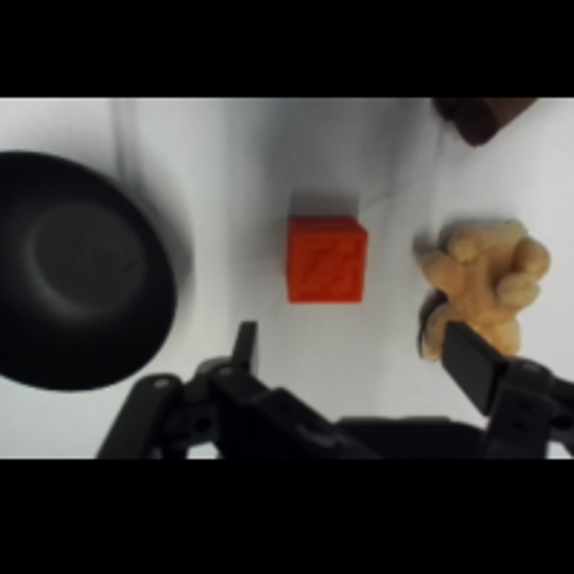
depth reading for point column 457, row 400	36.1 centimetres
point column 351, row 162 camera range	27.6 centimetres
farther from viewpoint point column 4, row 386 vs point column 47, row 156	Point column 4, row 386
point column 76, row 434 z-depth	36.4 centimetres
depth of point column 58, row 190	27.1 centimetres
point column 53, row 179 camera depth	25.5 centimetres
